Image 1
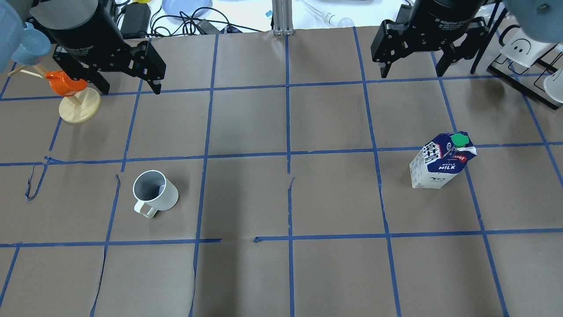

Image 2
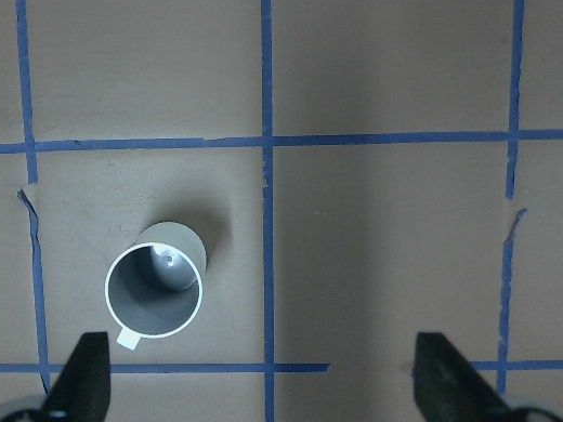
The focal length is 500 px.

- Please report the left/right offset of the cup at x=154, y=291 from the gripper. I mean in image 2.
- Just about 3.1 inches to the left.
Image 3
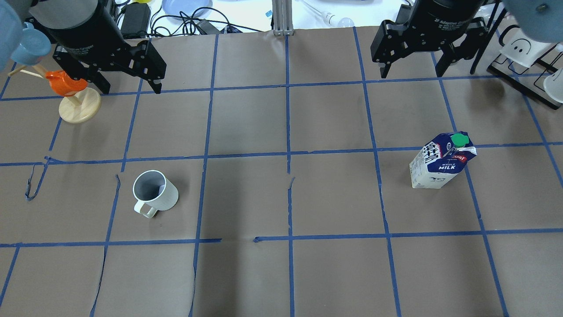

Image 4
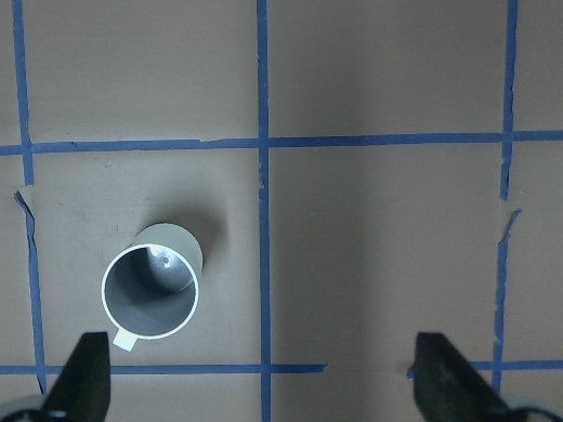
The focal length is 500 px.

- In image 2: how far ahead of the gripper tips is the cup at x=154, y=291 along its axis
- The cup at x=154, y=291: 13.3 inches.
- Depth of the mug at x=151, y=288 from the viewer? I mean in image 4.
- Maybe 20.3 inches.
